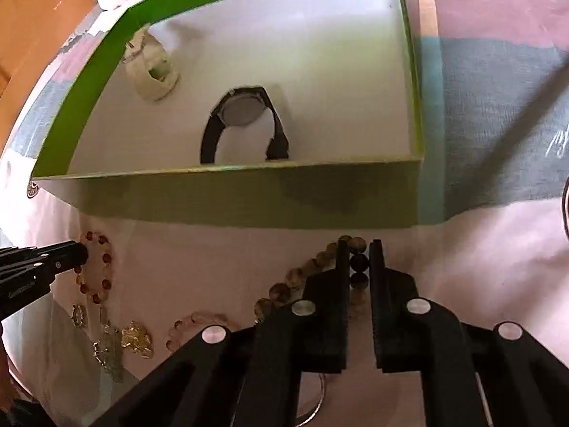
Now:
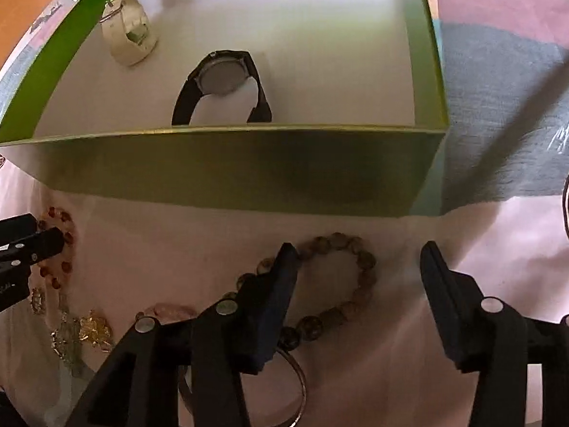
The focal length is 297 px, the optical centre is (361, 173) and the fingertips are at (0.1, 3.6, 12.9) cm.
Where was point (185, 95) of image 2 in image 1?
[210, 129]
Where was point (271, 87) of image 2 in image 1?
[286, 117]
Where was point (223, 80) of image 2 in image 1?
[242, 113]
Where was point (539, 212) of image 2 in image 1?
[538, 215]
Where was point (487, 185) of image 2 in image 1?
[486, 192]
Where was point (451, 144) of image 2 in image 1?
[451, 158]
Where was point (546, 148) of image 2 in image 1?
[544, 154]
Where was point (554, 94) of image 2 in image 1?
[552, 98]
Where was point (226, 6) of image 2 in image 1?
[239, 37]
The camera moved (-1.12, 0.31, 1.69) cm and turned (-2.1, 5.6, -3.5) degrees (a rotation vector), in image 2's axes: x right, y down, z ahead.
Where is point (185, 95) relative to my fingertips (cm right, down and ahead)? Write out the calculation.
In image 1: (210, 129)
Lens distortion: too large to triangulate
Estimated depth ≈ 14.0 cm
Right of the camera ≈ -9.7 cm
Down from the camera ≈ -4.4 cm
From the fingertips = (right, down, depth) - fingertips = (-9.7, -4.4, 14.0) - (0.1, 3.6, 12.9) = (-9.8, -8.0, 1.1) cm
Between the fingers? no
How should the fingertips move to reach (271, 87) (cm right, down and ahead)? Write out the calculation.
In image 1: (286, 117)
Lens distortion: too large to triangulate
Estimated depth ≈ 16.7 cm
Right of the camera ≈ -5.4 cm
Down from the camera ≈ -5.2 cm
From the fingertips = (right, down, depth) - fingertips = (-5.4, -5.2, 16.7) - (0.1, 3.6, 12.9) = (-5.5, -8.8, 3.8) cm
Between the fingers? no
